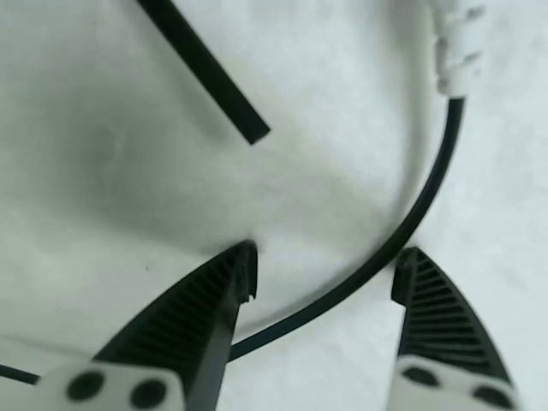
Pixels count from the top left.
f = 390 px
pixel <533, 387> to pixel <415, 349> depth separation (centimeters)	6.3
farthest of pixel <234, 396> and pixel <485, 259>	pixel <234, 396>
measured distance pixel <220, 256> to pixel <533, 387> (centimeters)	13.1
